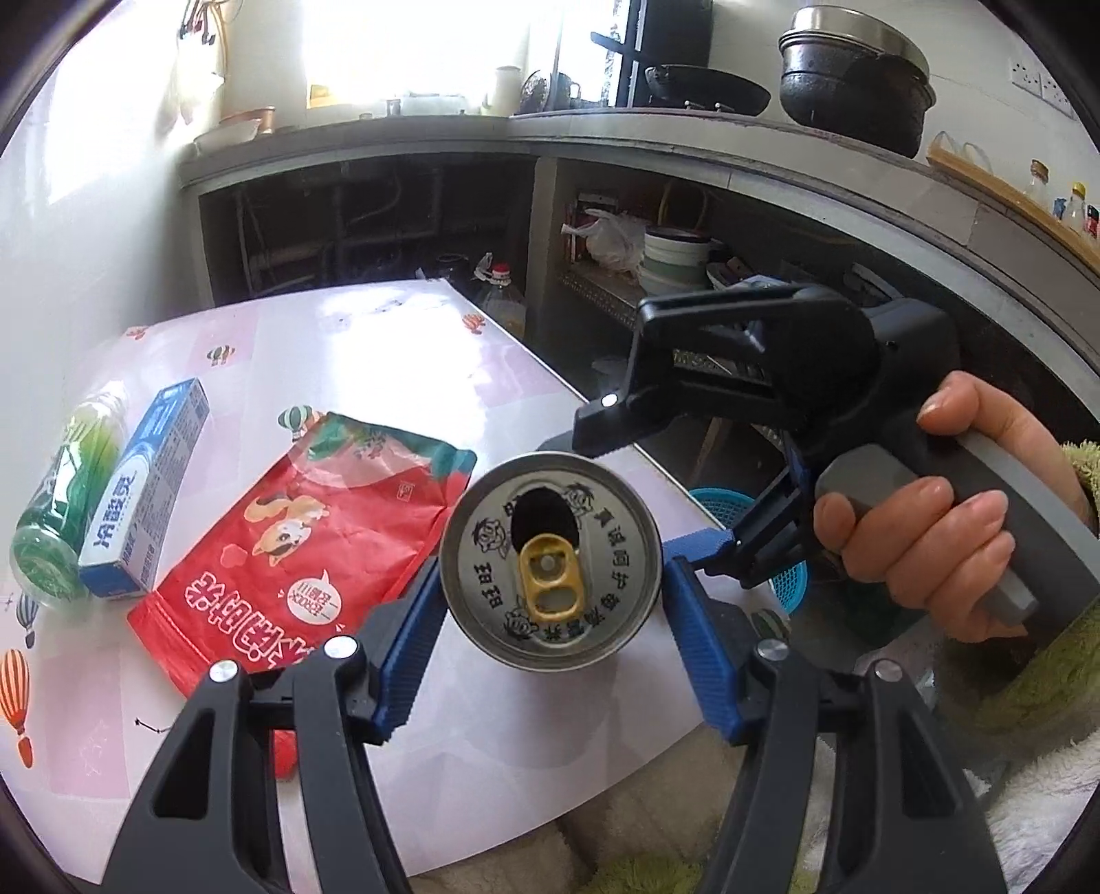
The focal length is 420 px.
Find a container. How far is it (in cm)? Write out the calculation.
Location: (551, 547)
Opposite edges: (451, 611), (649, 513)
Span in the image = √((649 - 451)² + (611 - 513)²) = 221 px
Real span ≈ 5.8 cm
Depth = focal length × real span / span in the image = 420 × 5.8 / 221 = 11.0 cm
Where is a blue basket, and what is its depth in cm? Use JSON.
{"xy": [723, 504], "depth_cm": 65.7}
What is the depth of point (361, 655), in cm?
7.4
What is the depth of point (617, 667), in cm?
17.3
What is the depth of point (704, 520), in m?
0.248
